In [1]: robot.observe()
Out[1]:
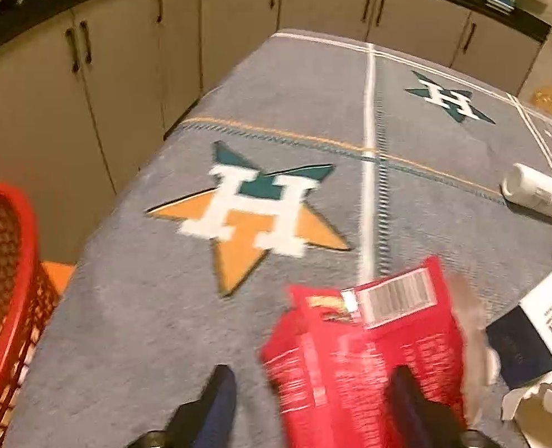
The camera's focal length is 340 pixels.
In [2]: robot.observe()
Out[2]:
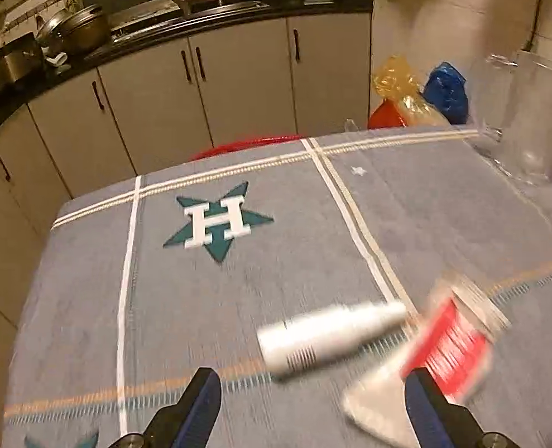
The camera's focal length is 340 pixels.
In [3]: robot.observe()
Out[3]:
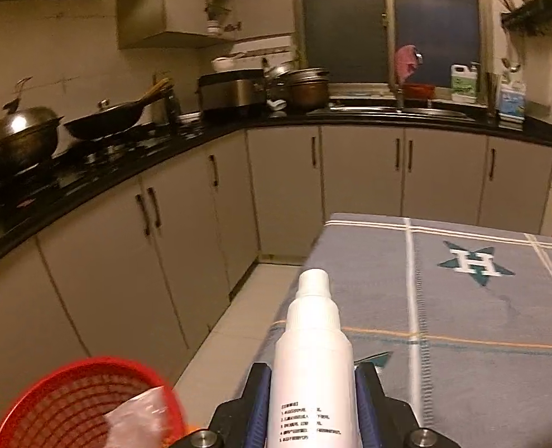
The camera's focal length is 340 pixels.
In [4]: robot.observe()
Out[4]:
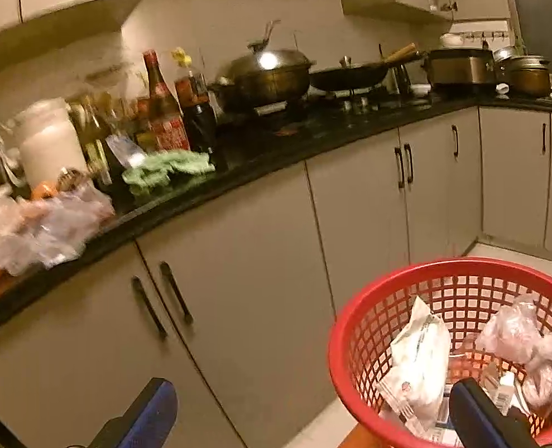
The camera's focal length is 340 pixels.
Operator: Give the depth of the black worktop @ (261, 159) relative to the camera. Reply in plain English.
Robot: About 0.655 metres from the camera.
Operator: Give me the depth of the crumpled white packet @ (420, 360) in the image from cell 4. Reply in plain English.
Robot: The crumpled white packet @ (420, 360) in the image from cell 4 sits about 0.246 metres away.
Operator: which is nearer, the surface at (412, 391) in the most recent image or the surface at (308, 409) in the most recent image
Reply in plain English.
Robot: It looks like the surface at (412, 391) in the most recent image is nearer.
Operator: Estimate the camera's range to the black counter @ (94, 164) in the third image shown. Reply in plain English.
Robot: 0.937 metres.
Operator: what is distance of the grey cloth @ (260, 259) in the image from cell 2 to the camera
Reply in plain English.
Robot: Somewhere near 0.281 metres.
